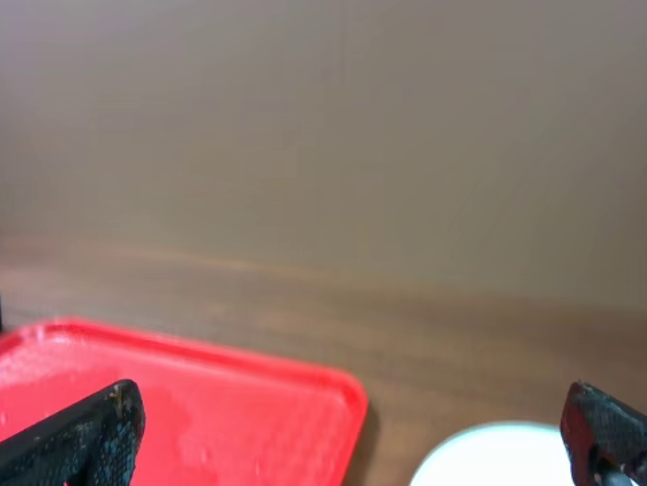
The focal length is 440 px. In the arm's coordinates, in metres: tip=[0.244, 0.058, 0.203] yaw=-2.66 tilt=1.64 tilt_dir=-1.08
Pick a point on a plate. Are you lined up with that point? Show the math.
Plate: pixel (355, 427)
Spot straight below the gripper: below the picture
Offset right in the picture ≈ 0.003 m
Offset up in the picture ≈ 0.214 m
Picture right, in the arm's axes = (cos(yaw), sin(yaw)) = (cos(-2.66), sin(-2.66)) = (-0.886, -0.463)
Picture up, in the arm's axes = (-sin(yaw), cos(yaw)) = (0.463, -0.886)
Move = offset right × picture right + offset up × picture up = 0.003 × (-0.886, -0.463) + 0.214 × (0.463, -0.886) = (0.096, -0.191) m
Target = tip + move = (0.244, 0.058) + (0.096, -0.191) = (0.340, -0.133) m
Distance to move = √(0.096² + (-0.191)²) = 0.214 m
Lined up (within 0.02 m)? 0.214 ≥ 0.02, so no
